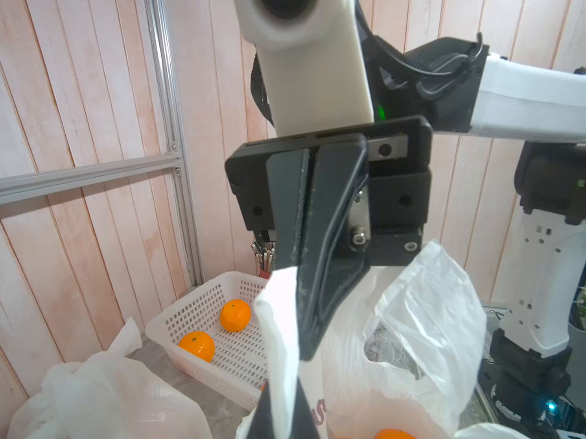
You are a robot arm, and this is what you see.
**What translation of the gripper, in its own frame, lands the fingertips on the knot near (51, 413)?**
24.3 centimeters to the left, 19.0 centimeters down and 10.6 centimeters forward

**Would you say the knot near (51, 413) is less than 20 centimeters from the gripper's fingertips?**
no

